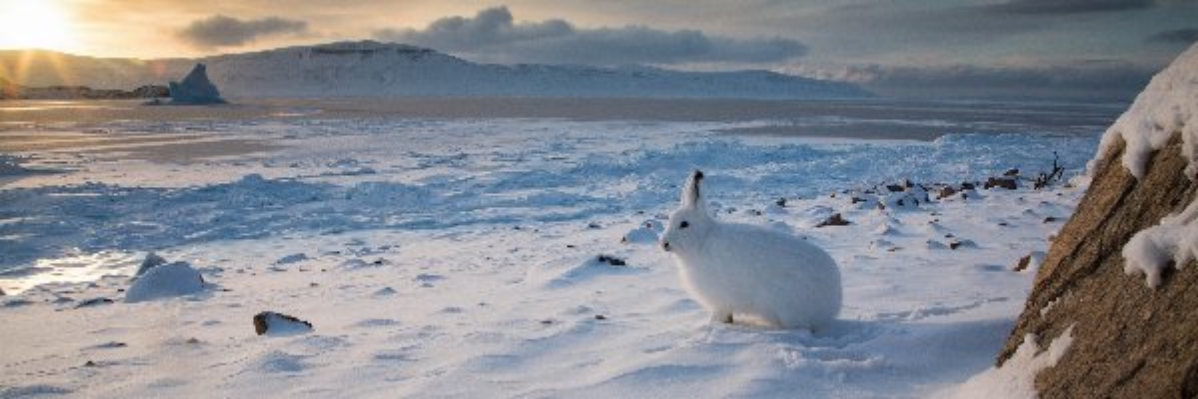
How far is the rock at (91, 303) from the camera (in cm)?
697.7
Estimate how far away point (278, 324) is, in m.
5.20
